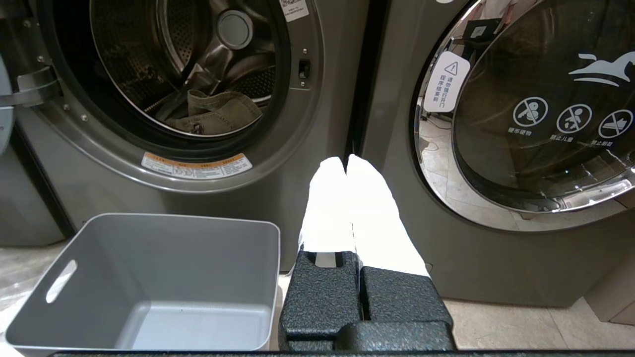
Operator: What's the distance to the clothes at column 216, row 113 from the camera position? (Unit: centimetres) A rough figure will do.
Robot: Approx. 80 centimetres
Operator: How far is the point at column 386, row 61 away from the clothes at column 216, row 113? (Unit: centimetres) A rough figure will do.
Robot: Approx. 45 centimetres
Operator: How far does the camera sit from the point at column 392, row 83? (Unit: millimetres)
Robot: Approx. 571 millimetres
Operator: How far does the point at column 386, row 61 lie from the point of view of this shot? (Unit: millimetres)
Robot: Approx. 555 millimetres
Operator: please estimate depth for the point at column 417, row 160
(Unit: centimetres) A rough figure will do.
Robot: Approx. 64 centimetres
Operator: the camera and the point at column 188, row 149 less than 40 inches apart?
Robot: Yep
